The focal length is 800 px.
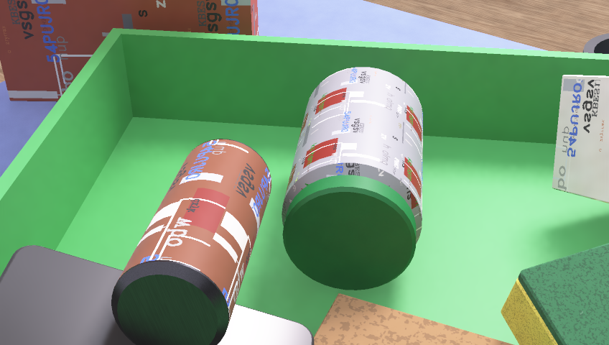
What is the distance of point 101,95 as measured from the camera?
0.567 meters

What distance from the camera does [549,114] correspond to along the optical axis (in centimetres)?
59.1

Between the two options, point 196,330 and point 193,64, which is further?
point 193,64

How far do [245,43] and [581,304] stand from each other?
31.4 cm

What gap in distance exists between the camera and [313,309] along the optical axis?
462mm

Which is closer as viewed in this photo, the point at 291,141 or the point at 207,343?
the point at 207,343

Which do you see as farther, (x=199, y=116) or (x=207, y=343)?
(x=199, y=116)

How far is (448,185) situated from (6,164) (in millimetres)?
321

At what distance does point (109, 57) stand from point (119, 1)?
0.059 metres

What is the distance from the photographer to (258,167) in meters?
0.445

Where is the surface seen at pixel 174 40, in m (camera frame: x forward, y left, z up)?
(0.595, 0.096, 0.098)

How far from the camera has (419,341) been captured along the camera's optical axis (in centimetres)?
41.4

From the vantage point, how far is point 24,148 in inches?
18.53

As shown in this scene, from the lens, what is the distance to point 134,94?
627mm

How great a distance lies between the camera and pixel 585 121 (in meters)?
0.490

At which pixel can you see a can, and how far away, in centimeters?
[194,249], 35.4 centimeters

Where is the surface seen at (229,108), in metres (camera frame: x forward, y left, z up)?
(0.623, 0.058, 0.049)

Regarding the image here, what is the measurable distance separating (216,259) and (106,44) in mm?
281
